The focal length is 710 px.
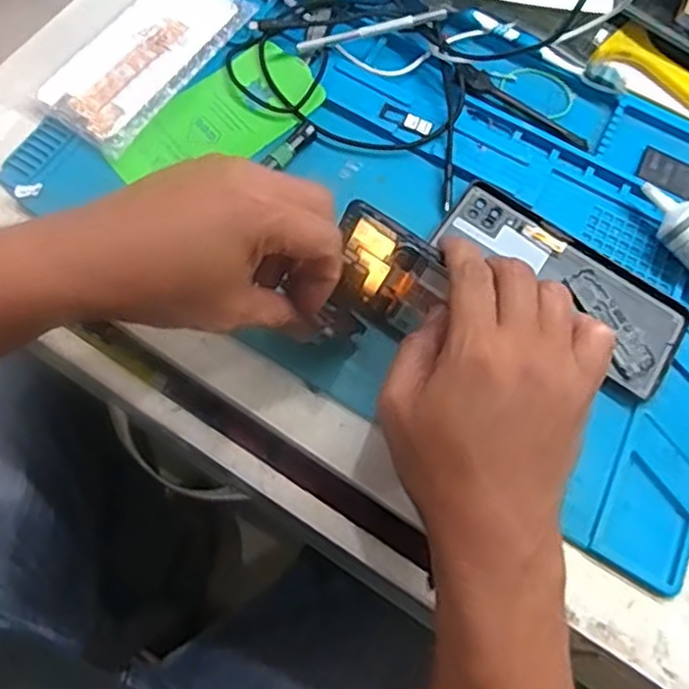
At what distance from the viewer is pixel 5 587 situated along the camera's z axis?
526mm

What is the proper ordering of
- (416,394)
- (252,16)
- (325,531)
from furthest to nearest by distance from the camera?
(252,16) → (325,531) → (416,394)

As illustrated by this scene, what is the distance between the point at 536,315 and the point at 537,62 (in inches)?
10.36

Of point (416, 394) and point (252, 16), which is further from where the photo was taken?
point (252, 16)

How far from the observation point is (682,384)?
466 millimetres

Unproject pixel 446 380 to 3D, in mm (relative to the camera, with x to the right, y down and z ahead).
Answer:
(46, 13, 350)

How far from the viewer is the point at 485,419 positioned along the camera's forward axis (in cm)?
34.3

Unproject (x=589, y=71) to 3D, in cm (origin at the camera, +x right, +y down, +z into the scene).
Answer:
(18.3, -20.9, 52.1)

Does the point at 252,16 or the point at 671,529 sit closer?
the point at 671,529

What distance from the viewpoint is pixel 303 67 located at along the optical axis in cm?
50.0

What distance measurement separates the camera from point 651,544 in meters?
0.439

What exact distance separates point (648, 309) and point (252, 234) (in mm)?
287

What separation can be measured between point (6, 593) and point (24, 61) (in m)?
0.384

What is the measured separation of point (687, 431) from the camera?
0.460 metres

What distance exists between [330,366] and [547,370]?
137mm

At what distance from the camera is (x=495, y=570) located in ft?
1.131

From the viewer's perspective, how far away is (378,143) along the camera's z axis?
49.2 cm

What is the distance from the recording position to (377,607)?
613mm

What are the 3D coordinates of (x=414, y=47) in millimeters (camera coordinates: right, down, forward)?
(53, -232, 521)

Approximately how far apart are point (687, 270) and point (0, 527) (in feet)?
1.714

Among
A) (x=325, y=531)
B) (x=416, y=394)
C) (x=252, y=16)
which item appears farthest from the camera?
(x=252, y=16)

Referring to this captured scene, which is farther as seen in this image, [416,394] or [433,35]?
[433,35]

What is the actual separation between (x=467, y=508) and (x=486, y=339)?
0.077 meters
